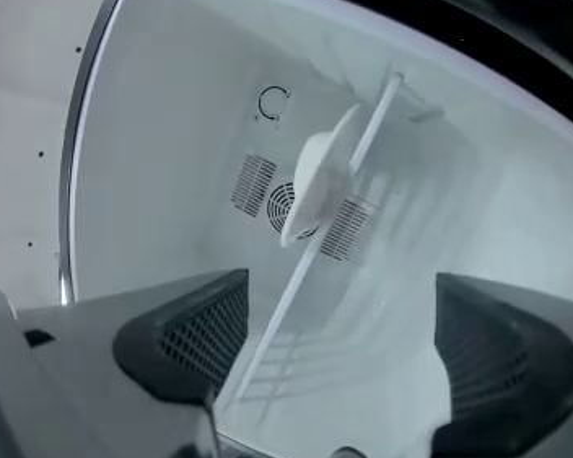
Operator: What's the range from the camera to pixel 332,17 (inches)? Number only.
Robot: 3.4
Operator: Which is at a greater distance from the camera, pixel 241,183 or pixel 411,233?
Robot: pixel 241,183
Operator: Tell me: pixel 510,253 or pixel 536,253, which is nearer the camera?
Robot: pixel 536,253
Operator: Tell me the distance from the viewpoint to pixel 388,155. Answer in inches. Number only.
Robot: 11.2
Operator: Report the depth value at pixel 360,88. Answer in inches. Number only.
Robot: 8.0
